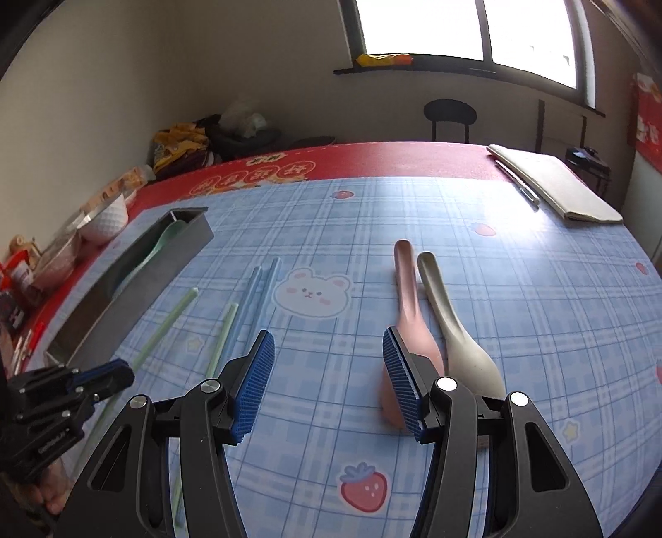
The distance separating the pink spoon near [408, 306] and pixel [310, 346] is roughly 73mm.
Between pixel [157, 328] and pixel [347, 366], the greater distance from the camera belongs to pixel [157, 328].
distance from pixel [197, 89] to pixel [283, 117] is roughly 561mm
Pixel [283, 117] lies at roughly 1099mm from the camera.
